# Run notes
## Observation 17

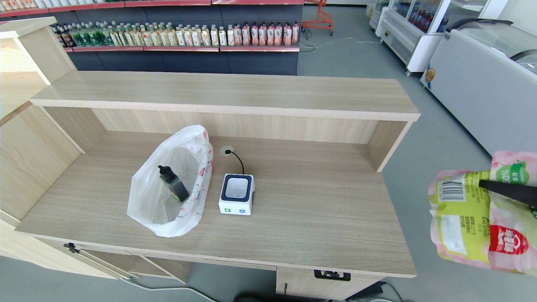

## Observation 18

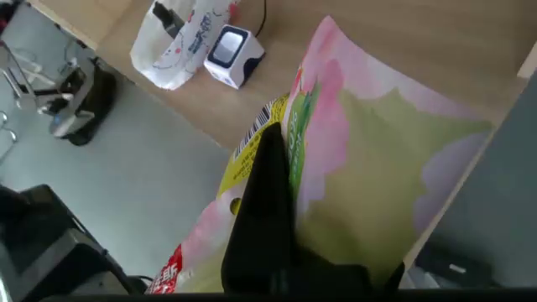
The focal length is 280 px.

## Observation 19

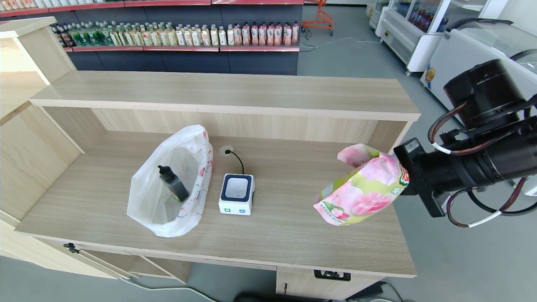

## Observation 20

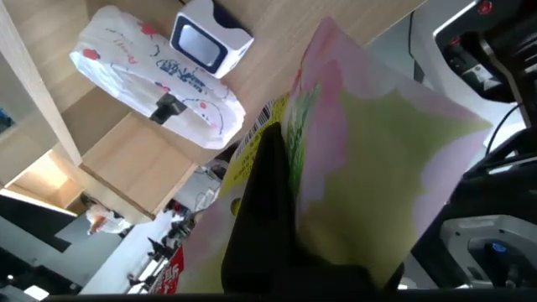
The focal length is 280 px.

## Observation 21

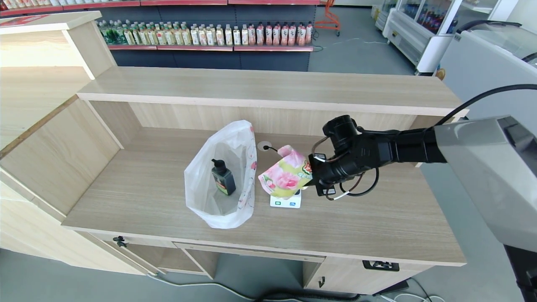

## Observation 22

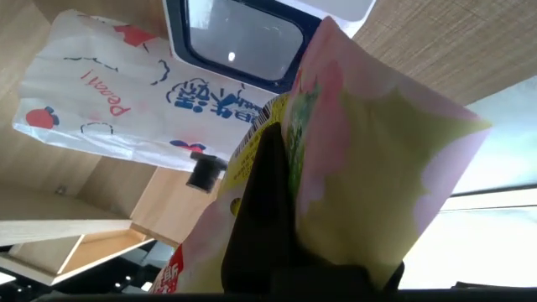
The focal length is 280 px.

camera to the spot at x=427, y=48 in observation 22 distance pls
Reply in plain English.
0.19 m from the camera.

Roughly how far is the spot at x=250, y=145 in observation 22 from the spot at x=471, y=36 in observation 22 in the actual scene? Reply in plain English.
My estimate is 0.15 m.

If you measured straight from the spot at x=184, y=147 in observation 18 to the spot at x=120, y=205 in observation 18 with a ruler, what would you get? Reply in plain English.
~0.54 m

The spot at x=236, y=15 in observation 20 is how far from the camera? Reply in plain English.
0.42 m.

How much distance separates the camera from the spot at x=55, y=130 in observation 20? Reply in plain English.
Somewhere near 0.56 m.

